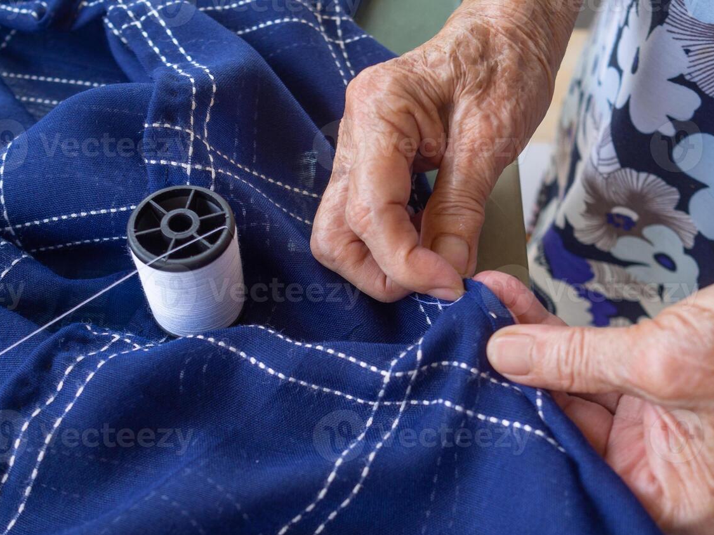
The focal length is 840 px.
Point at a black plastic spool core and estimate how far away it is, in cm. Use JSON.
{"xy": [181, 228], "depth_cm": 24.5}
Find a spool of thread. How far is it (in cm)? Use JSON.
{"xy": [193, 265], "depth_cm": 23.1}
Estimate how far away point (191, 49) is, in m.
0.30
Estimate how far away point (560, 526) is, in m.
0.21
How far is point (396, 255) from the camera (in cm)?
25.9
